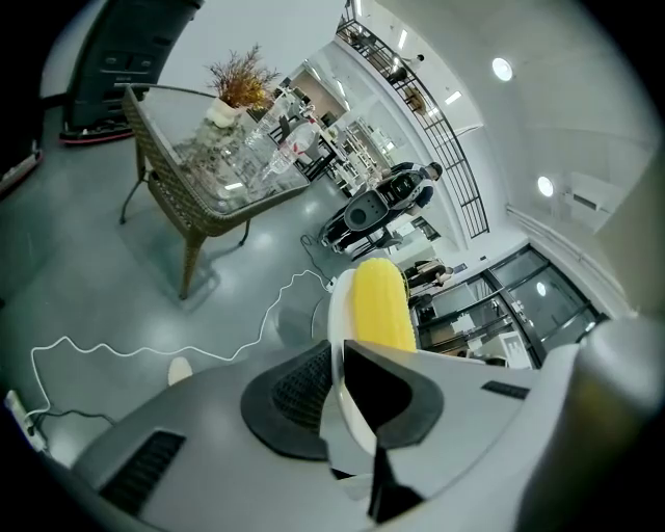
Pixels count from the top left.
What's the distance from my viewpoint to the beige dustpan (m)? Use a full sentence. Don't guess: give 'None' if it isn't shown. None
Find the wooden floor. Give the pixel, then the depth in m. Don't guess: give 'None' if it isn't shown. None
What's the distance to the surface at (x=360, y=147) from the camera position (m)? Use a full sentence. The depth of the surface at (x=360, y=147) is 3.56 m.
